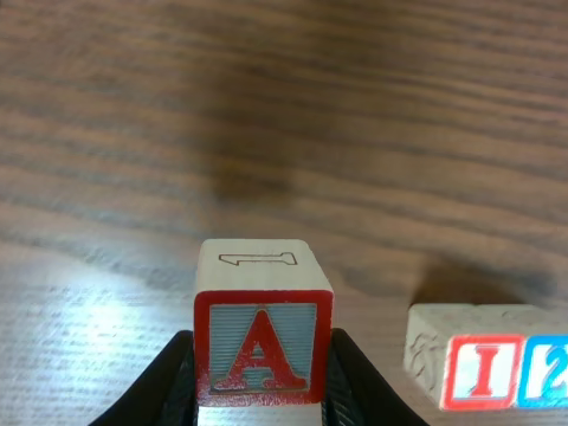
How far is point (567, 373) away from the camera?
154mm

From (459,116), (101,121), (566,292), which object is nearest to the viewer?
(101,121)

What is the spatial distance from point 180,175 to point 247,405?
8.9 centimetres

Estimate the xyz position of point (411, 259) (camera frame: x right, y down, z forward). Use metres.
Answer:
(0.054, 0.020, 0.168)

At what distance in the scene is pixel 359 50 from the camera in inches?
5.96

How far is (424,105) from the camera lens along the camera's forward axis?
159mm

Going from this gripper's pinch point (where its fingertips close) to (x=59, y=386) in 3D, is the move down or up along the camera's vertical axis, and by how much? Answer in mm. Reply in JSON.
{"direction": "down", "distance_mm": 37}

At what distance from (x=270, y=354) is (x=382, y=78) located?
0.385ft

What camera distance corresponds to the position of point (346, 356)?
0.078 m

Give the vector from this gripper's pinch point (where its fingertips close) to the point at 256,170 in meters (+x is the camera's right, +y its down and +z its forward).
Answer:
(-0.004, -0.050, 0.056)

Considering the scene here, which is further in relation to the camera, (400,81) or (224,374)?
(400,81)

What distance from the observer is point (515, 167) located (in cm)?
17.1

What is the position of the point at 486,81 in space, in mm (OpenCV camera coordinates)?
(83, -54, 163)

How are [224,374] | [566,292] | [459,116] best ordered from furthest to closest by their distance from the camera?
[566,292] > [459,116] > [224,374]

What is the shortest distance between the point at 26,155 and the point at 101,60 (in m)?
0.044

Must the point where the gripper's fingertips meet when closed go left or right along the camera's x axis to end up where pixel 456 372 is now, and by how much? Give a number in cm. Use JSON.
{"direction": "right", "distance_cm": 7.0}

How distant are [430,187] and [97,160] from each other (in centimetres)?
13.4

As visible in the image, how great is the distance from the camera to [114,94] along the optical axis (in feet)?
0.450

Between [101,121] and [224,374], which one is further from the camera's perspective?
[101,121]

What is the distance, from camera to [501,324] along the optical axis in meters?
0.156

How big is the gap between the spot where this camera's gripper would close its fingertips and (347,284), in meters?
0.078

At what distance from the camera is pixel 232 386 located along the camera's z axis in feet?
0.276

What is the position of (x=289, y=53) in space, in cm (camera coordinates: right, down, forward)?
(0.2, -6.1, 14.7)

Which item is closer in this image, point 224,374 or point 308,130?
point 224,374

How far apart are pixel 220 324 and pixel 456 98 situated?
136mm

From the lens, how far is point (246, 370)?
0.275 ft

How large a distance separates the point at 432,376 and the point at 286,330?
0.313 ft
